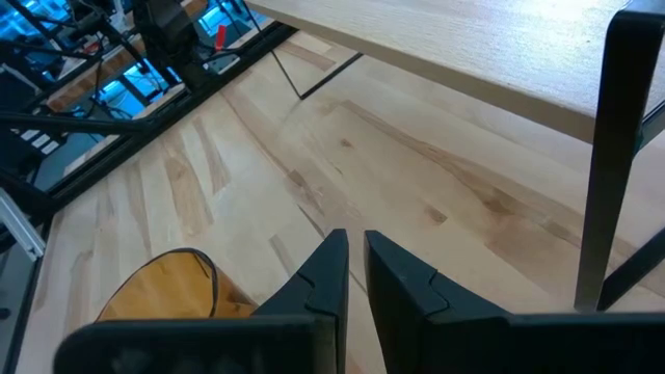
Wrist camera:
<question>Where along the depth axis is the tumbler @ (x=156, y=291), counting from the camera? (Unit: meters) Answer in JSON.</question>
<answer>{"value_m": 0.203}</answer>
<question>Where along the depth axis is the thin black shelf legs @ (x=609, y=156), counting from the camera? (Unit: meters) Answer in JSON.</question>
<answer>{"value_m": 0.100}</answer>
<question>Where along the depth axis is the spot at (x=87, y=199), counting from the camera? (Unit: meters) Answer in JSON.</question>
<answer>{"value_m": 0.592}</answer>
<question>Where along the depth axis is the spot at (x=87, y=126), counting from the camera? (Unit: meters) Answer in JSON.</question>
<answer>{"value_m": 0.569}</answer>
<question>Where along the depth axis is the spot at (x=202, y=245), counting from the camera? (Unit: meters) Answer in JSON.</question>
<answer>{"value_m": 0.378}</answer>
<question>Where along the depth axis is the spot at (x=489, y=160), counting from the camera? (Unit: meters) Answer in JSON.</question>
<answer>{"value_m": 0.284}</answer>
